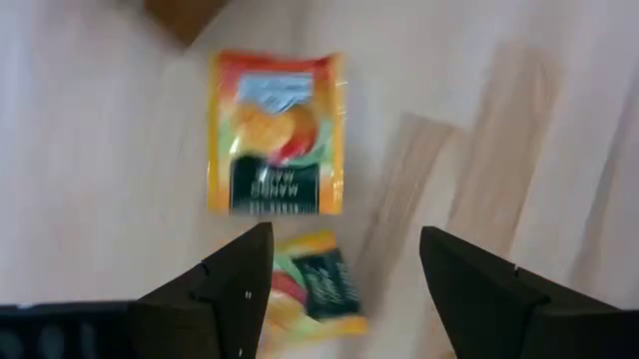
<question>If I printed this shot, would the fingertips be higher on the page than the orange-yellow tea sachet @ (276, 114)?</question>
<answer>no</answer>
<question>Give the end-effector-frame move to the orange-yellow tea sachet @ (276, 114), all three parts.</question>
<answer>left: 32 mm, up: 34 mm and forward: 54 mm</answer>
